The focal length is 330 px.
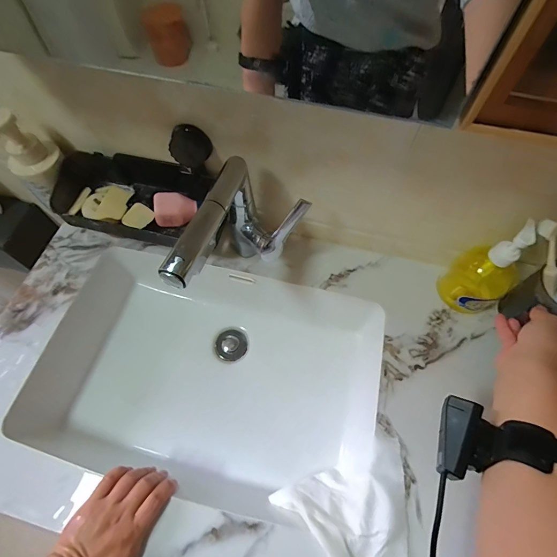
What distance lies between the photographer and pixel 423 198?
1.668 feet

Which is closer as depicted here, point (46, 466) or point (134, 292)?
point (46, 466)

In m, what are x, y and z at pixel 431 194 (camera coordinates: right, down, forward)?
(0.231, -0.126, 0.501)

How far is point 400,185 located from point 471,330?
255mm

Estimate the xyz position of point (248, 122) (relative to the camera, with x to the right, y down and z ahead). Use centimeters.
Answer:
(-4.2, -21.7, 46.1)

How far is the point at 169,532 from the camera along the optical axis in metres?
0.41

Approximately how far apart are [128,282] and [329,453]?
464 mm

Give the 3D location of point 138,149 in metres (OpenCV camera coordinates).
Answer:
(-0.296, -0.274, 0.706)

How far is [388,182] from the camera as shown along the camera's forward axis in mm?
497

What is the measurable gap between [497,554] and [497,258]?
1.104 feet

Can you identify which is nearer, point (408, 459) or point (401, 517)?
point (401, 517)

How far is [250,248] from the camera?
563 mm

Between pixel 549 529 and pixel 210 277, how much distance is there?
0.58 metres

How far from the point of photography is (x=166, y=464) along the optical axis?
1.703 ft

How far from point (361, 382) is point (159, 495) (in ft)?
1.10

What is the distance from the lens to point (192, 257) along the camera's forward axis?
1.146 feet

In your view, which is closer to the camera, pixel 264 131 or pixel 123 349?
pixel 264 131

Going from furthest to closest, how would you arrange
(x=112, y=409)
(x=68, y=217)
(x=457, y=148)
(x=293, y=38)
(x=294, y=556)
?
(x=293, y=38) → (x=112, y=409) → (x=68, y=217) → (x=457, y=148) → (x=294, y=556)

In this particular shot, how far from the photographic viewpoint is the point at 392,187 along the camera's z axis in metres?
0.50

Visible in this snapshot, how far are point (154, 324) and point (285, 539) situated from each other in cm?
41.7

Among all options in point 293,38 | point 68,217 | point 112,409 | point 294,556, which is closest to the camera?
point 294,556

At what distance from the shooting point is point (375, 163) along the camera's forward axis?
1.539 feet

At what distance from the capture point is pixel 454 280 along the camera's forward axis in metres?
0.54
